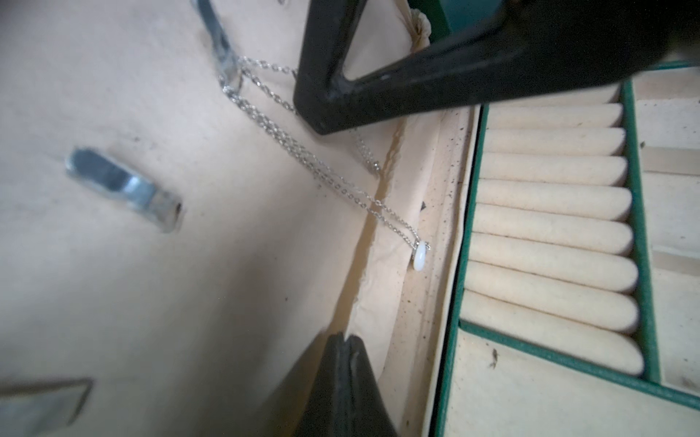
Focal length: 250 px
**Move the end effector until it points at the hook at pixel <226, 72> — how far in each direction, sideways and vertical?
A: right 36 millimeters, down 90 millimeters
B: left 36 millimeters, down 90 millimeters
C: right 36 millimeters, up 90 millimeters
D: left 36 millimeters, up 90 millimeters**
D

**How far ahead of the fingertips is the hook at pixel <226, 72>, measured along the gripper's pointing direction?
A: 10 millimeters
B: 20 millimeters**
B

